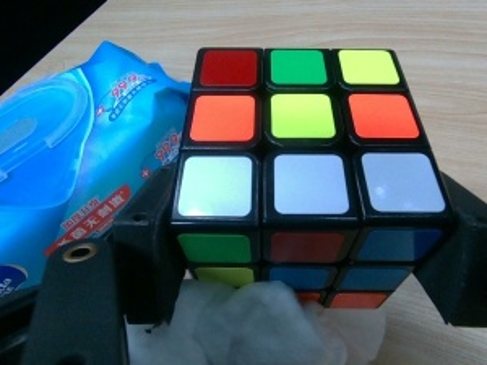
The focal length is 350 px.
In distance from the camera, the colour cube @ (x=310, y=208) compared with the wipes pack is closer.
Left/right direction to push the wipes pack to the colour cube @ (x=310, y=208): right.
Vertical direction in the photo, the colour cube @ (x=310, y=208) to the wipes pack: up.
